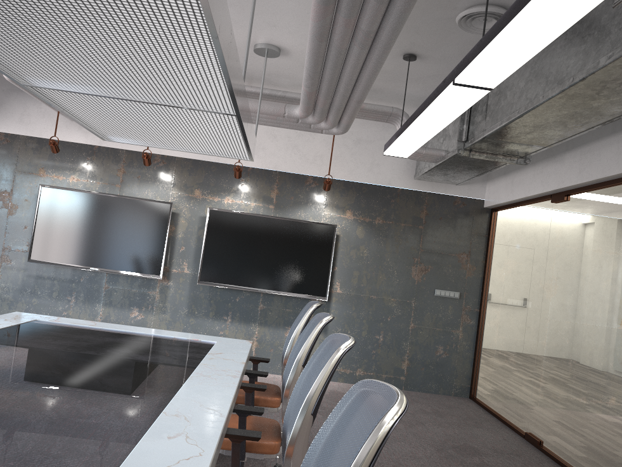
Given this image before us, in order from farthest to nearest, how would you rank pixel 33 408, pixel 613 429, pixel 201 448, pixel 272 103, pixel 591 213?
pixel 272 103 > pixel 591 213 > pixel 613 429 > pixel 33 408 > pixel 201 448

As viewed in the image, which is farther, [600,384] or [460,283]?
[460,283]

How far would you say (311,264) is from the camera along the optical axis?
275 inches

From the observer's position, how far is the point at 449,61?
4926 millimetres

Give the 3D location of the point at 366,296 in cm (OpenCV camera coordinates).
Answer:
(70, 80, 712)

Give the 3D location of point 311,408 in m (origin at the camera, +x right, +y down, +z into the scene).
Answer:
(0.00, 0.65, 2.09)

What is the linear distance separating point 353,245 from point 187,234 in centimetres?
209

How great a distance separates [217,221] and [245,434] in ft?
15.2

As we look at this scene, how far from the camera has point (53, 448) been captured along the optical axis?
71.3 inches

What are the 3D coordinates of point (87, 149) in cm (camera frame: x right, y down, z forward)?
(-278, -105, 702)

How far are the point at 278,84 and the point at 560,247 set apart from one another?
133 inches

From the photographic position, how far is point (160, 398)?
8.41 feet

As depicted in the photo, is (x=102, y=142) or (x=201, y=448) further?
(x=102, y=142)

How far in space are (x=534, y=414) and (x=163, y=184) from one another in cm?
492

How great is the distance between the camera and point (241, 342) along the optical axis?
4446 mm

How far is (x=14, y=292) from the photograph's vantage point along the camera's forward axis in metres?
6.90

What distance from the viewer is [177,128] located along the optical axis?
424 centimetres

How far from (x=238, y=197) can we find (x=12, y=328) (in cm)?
365

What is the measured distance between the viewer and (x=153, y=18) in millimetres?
2210

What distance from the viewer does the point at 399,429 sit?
5291 millimetres

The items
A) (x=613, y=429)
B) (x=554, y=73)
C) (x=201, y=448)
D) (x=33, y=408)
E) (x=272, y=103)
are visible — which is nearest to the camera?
(x=201, y=448)

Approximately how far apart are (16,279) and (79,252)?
87cm
